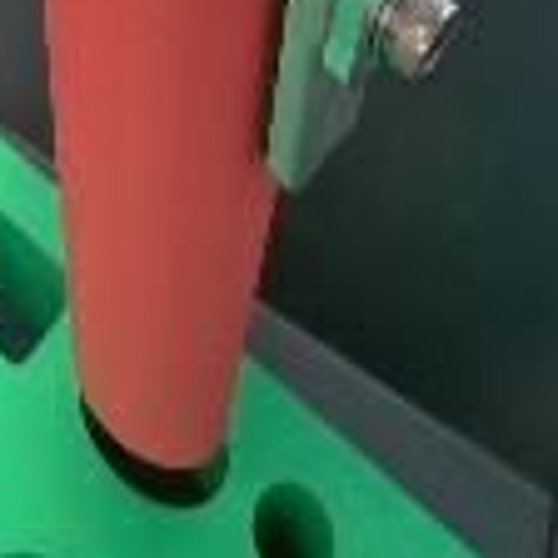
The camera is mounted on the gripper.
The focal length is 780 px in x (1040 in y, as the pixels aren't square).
Estimate how far from the lens the point at [12, 356] is. [millimetres]
Answer:
Roughly 319 mm.
From this vantage point, how far off is the point at [376, 485] (millimetres)?
Answer:
Roughly 276 mm.
Which sits closer to the camera, the point at [137, 296] or the point at [266, 276], in this frame?
Answer:
The point at [137, 296].
I'd like the distance from the camera to the point at [401, 535]. [millimetres]
Answer:
Roughly 271 mm.
